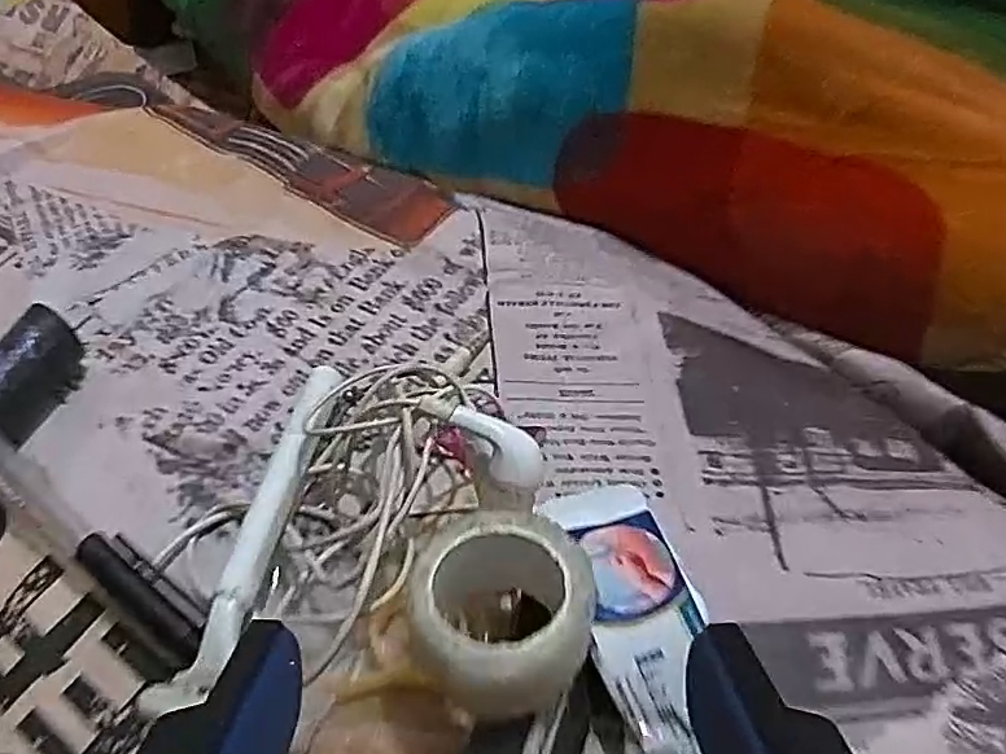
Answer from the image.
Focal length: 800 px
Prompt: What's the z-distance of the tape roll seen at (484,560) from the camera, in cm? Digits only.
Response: 16.5

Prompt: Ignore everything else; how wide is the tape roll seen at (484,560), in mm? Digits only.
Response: 35

